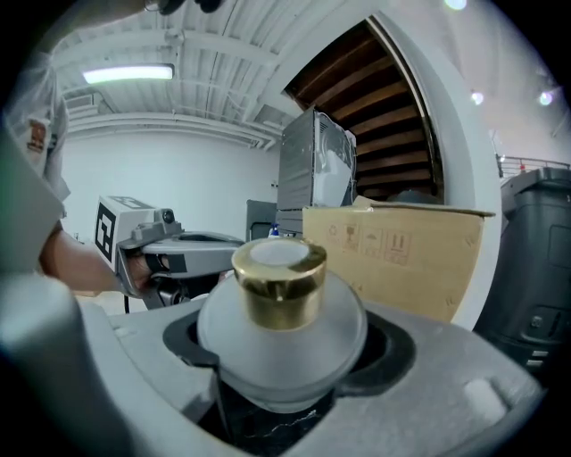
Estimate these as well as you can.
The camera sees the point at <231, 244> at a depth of 13.0 cm.
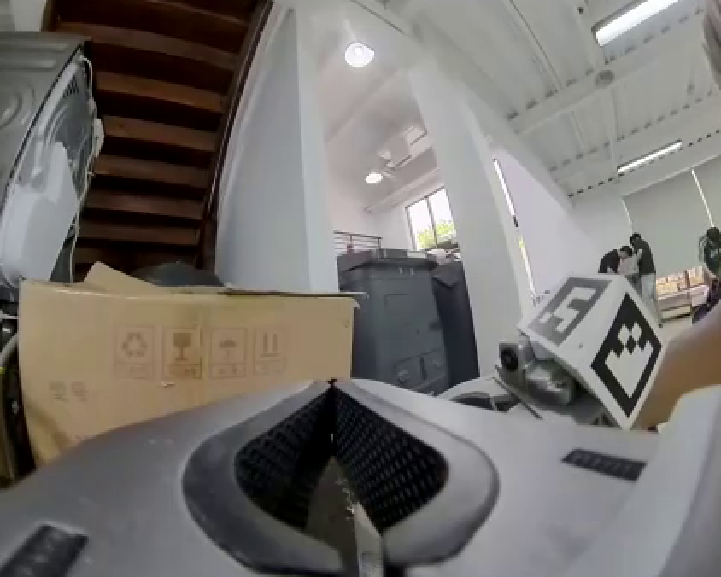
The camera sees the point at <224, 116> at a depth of 132.3 cm.
